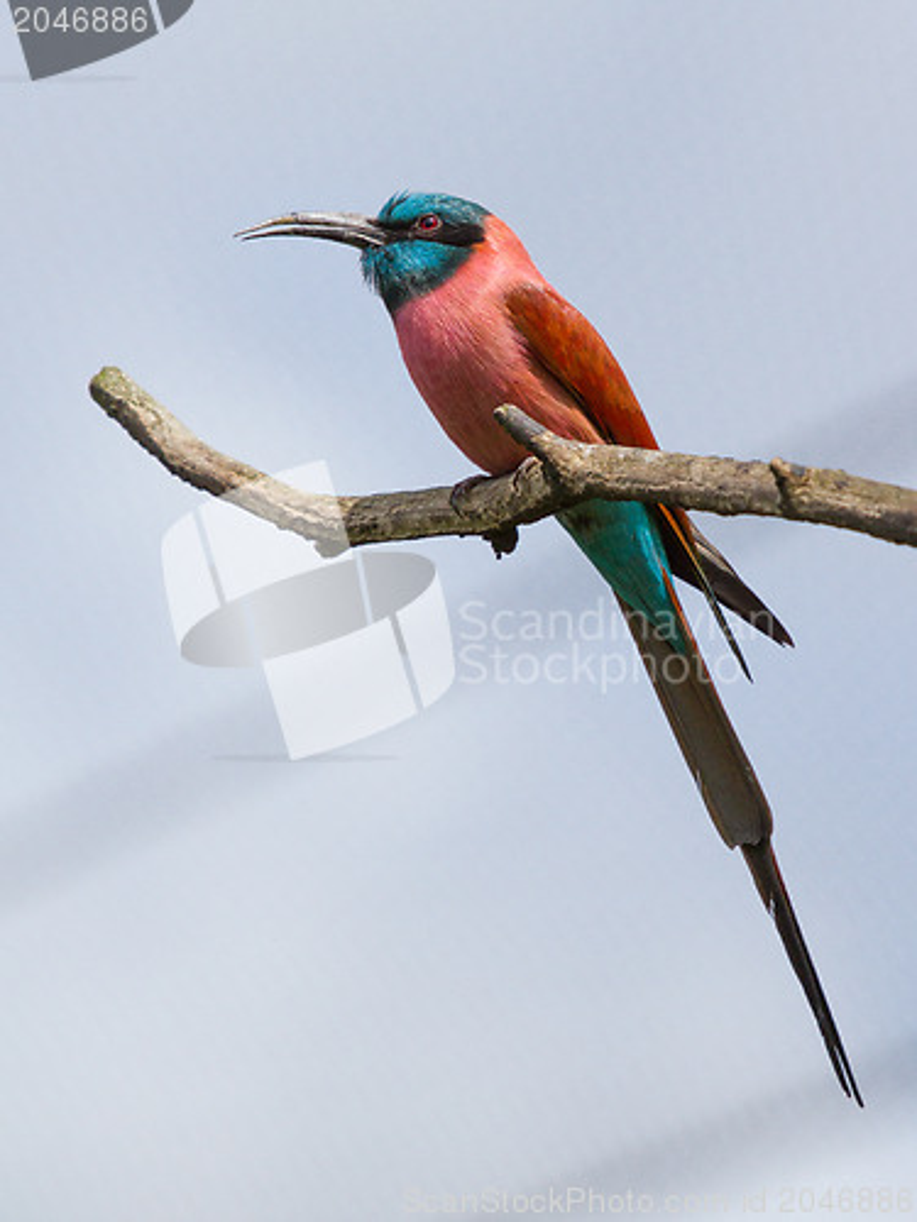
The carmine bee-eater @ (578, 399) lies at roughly 0.71 meters from the camera.
